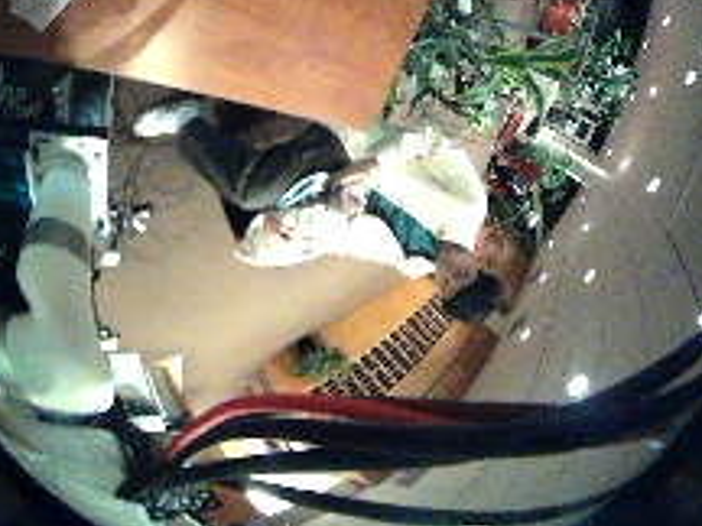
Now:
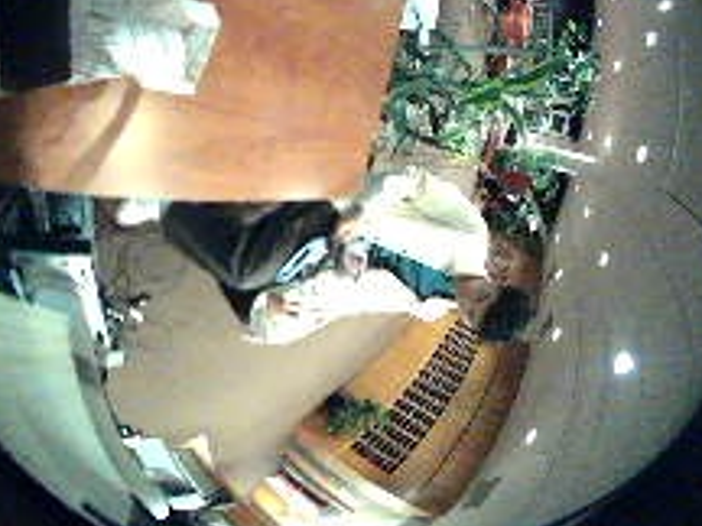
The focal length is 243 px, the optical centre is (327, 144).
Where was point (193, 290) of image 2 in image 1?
[196, 210]
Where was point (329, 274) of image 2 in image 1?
[327, 207]
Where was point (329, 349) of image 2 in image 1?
[312, 290]
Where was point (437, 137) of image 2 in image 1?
[458, 100]
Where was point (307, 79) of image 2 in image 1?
[339, 5]
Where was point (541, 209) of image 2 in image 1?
[543, 209]
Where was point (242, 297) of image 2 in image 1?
[241, 215]
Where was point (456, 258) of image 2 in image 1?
[449, 224]
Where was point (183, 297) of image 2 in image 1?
[185, 214]
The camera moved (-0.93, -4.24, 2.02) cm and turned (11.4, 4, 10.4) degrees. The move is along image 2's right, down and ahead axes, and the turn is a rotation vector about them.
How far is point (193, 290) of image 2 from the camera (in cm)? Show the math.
Match in image 1: (196, 210)
Lens distortion: too large to triangulate
Depth ≈ 106.8 cm
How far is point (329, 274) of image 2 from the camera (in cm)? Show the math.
Match in image 1: (327, 207)
Lens distortion: too large to triangulate
Depth ≈ 66.3 cm
